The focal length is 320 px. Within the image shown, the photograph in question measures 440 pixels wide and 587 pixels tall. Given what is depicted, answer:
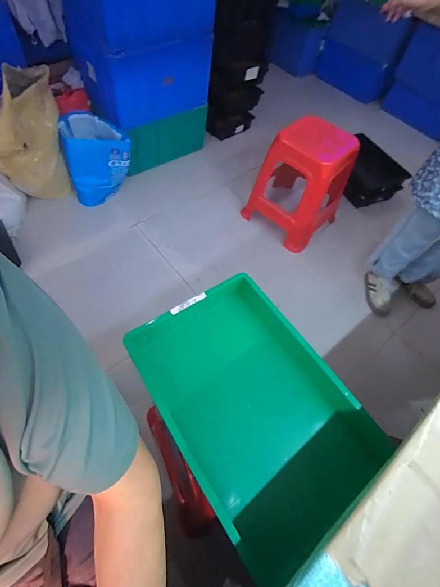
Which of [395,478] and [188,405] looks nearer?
[395,478]

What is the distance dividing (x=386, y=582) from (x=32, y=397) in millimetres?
464

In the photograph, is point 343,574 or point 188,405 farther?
point 188,405

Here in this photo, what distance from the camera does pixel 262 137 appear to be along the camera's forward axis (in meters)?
1.963

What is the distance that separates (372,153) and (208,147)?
911mm

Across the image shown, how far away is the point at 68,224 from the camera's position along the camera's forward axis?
1452 millimetres

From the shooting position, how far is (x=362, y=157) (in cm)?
172.6

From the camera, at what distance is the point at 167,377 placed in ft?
2.543

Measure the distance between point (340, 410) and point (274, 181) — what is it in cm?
133.4

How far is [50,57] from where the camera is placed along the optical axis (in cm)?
133.9

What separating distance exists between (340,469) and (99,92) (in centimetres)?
170.9

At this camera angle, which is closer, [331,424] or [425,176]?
[331,424]

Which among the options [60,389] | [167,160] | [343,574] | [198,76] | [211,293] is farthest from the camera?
[167,160]

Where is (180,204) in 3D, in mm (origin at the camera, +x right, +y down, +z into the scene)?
(-209, -474, 1635)

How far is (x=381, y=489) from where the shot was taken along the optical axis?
464 millimetres

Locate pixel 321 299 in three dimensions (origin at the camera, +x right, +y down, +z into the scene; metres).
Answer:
(0.458, 0.020, 1.468)

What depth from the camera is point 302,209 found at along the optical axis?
1441mm

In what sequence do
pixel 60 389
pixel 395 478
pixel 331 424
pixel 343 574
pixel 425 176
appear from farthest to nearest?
1. pixel 425 176
2. pixel 331 424
3. pixel 395 478
4. pixel 343 574
5. pixel 60 389

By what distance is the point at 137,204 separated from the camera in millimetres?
1574

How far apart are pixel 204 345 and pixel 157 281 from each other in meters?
0.673

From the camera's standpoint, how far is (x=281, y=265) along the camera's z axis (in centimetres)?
151.4

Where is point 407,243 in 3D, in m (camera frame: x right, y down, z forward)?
(0.728, -0.199, 1.262)

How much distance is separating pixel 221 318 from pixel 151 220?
89.2cm
